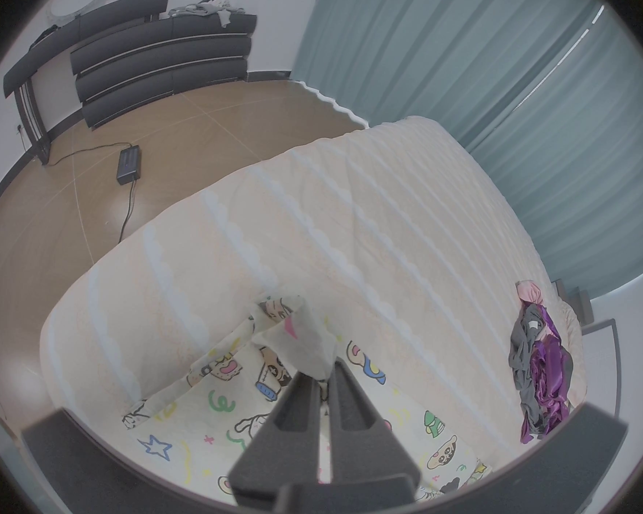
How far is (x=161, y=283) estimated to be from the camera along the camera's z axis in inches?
5.32

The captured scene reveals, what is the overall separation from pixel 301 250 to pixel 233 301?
8.5 cm

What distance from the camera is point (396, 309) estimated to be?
0.679 feet

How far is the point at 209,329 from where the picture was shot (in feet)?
0.45

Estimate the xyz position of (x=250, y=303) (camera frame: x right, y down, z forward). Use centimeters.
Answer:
(-6.3, 4.1, 15.8)

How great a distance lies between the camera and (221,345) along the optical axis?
134 millimetres

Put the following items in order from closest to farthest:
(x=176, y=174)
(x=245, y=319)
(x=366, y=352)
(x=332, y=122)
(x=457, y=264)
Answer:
(x=245, y=319) < (x=366, y=352) < (x=457, y=264) < (x=176, y=174) < (x=332, y=122)

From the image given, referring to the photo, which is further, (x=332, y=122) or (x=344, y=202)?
(x=332, y=122)

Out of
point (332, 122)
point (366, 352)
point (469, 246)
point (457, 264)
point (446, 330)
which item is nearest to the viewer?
point (366, 352)

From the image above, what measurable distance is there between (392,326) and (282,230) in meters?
0.16

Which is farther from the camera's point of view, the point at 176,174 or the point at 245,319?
the point at 176,174

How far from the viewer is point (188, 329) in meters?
0.13

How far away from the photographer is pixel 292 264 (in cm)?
18.8

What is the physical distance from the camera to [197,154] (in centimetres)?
70.5

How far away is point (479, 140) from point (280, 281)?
4.773 ft

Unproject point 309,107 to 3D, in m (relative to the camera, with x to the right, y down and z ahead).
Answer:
(-0.097, -1.143, 1.210)

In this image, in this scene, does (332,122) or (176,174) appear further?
(332,122)

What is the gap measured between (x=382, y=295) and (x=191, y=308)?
0.19m

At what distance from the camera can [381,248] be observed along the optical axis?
23.7 cm

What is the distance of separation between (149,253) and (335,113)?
1.65 metres

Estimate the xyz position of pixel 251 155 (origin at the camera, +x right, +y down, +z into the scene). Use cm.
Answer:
(-33.3, -48.3, 80.2)

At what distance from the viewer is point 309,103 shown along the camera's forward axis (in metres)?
1.24

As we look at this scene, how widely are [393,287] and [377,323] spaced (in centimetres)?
5.2
